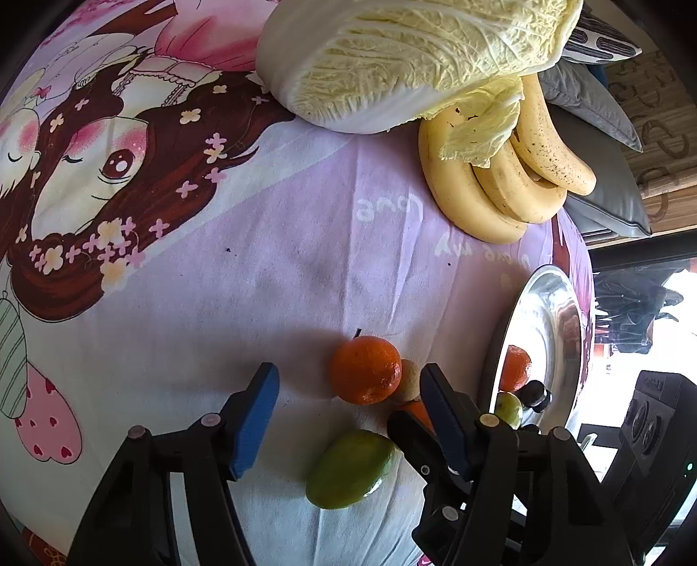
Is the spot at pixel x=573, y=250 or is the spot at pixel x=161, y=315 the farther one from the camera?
The spot at pixel x=573, y=250

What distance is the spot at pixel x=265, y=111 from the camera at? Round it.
13 cm

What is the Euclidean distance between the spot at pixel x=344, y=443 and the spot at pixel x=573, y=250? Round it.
48 cm

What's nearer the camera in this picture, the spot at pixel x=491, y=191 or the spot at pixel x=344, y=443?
The spot at pixel x=344, y=443

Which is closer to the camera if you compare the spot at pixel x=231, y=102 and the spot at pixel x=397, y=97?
The spot at pixel x=397, y=97

